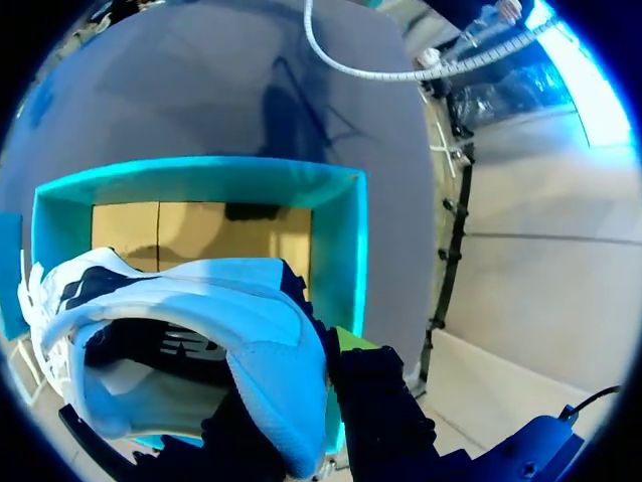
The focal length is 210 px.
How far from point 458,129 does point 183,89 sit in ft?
6.431

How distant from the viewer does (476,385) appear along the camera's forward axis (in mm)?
783

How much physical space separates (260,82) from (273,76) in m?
0.024

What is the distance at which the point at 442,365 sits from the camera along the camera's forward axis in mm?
1108

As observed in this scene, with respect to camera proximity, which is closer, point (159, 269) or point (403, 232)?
point (159, 269)

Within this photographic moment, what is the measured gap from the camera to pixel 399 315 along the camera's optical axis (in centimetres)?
33.7

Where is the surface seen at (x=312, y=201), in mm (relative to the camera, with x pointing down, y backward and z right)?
(-44, -238, -10)

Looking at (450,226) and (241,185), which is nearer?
(241,185)

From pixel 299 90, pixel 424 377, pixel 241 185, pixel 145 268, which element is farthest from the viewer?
pixel 424 377

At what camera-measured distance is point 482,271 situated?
105.1cm

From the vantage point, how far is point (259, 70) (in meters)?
0.259

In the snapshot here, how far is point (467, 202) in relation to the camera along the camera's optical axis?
134.3cm

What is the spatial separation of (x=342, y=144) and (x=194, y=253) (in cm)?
26.1

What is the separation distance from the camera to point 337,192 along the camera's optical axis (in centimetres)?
18.9

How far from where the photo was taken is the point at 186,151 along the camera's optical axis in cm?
23.5

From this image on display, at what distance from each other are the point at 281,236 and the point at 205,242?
0.327 feet

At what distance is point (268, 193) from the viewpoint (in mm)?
211

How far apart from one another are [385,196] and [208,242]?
0.879 feet

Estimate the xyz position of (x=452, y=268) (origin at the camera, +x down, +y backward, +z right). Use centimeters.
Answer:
(19.3, -133.6, 96.0)

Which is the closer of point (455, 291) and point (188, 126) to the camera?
point (188, 126)

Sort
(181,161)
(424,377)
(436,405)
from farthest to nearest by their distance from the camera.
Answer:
1. (424,377)
2. (436,405)
3. (181,161)

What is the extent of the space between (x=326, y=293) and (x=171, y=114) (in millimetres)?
343

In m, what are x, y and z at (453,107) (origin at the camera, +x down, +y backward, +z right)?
(-1.200, -1.341, 1.176)
